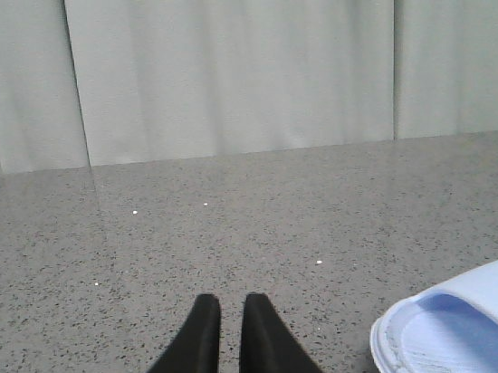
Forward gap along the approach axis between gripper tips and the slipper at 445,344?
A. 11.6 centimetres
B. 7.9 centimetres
B
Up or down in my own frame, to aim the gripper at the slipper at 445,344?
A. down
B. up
A
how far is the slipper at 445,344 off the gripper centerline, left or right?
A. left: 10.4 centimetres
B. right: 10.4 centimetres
B
